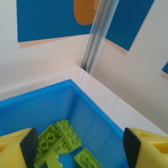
1. By how much, and which way, is the green legos at pixel 67,131 off to the side of the gripper (millimeters)? A rough figure will do. Number only. Positive means right.
-25
2. How much more forward travel do the fingers need to be level with the green legos at pixel 67,131 (millimeters)? A rough figure will do. Number only.
143
